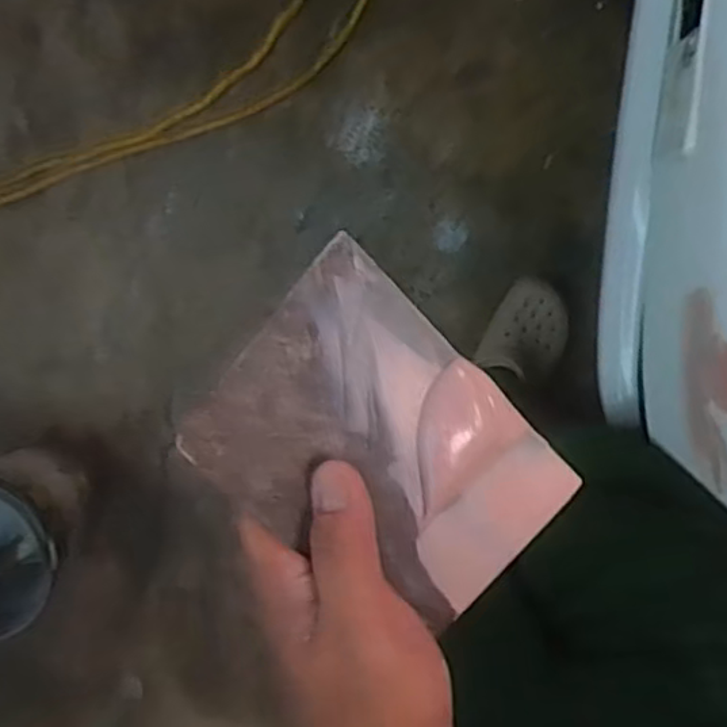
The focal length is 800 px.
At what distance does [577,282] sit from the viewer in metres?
1.179

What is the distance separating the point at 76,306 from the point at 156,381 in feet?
0.575

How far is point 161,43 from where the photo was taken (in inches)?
48.95

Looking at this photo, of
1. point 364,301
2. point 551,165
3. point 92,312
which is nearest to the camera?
point 364,301

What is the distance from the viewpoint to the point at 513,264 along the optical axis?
3.936ft

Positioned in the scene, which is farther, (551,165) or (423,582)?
(551,165)

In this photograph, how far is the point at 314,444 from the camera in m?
0.290

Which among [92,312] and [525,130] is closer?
[525,130]

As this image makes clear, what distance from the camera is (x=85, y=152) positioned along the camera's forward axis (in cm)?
124.9

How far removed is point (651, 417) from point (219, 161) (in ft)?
2.618

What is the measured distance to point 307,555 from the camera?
0.922ft

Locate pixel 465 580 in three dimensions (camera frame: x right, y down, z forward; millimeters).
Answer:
(40, 84, 310)

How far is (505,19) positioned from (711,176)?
2.218 ft

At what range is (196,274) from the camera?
4.123ft

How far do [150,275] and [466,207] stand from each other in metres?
0.513

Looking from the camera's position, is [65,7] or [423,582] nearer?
[423,582]

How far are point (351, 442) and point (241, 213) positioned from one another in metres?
1.009

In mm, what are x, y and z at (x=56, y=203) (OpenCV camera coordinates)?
(-487, -253, 1271)

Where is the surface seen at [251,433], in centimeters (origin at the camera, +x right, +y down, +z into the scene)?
(-3.9, 2.5, 28.0)

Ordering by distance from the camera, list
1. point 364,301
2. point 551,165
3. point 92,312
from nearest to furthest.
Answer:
point 364,301
point 551,165
point 92,312

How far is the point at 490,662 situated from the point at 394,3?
0.982 m

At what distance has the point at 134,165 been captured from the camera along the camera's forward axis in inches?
49.23

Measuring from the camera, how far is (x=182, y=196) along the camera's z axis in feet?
4.115
